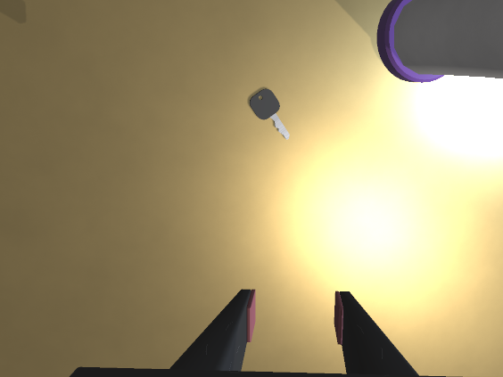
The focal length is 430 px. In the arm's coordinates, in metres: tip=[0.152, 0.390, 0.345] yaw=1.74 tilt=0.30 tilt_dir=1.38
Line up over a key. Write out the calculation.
Key: at (267, 109)
Where the gripper would land: (222, 166)
Gap right in the image ≈ 0.044 m
Gap up in the image ≈ 0.055 m
Image right, in the arm's axes = (cos(yaw), sin(yaw)) = (cos(1.74), sin(1.74)) = (-0.168, 0.986)
Image up, in the arm's axes = (-sin(yaw), cos(yaw)) = (-0.986, -0.168)
Move = gap right * image right + gap up * image up = 0.044 * (-0.168, 0.986) + 0.055 * (-0.986, -0.168) = (-0.062, 0.034) m
Target = tip + move = (0.152, 0.390) + (-0.062, 0.034) = (0.090, 0.424) m
Length of the move = sqrt((-0.062)^2 + 0.034^2) = 0.071 m
Lined up before the move (within 0.02 m)? 0.071 >= 0.02, so no
